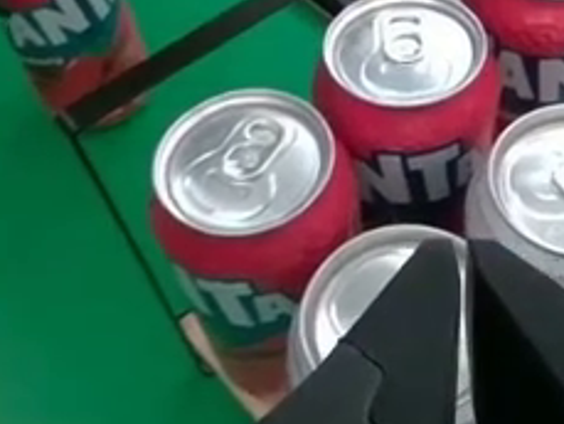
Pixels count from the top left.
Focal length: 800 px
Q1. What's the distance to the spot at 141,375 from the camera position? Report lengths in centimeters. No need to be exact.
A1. 39

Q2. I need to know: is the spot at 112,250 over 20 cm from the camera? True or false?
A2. True.

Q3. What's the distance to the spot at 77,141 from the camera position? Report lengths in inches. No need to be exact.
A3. 18

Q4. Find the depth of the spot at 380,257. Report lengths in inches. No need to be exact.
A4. 9

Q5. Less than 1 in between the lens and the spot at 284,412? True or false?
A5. False.

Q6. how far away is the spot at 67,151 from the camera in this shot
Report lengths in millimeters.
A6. 477

